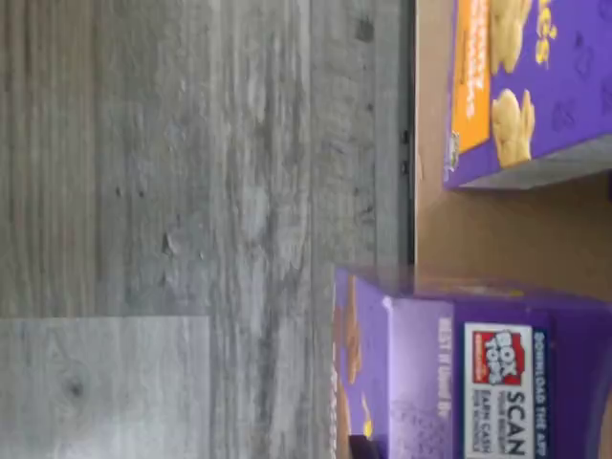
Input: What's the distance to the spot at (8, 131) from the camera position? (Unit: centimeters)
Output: approximately 41.3cm
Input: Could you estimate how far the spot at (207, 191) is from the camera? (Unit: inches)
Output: approximately 16.5in
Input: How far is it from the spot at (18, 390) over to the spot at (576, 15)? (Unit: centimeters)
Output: approximately 41.2cm
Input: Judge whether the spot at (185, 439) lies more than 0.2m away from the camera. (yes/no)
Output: yes
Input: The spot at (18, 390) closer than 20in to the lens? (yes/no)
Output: yes
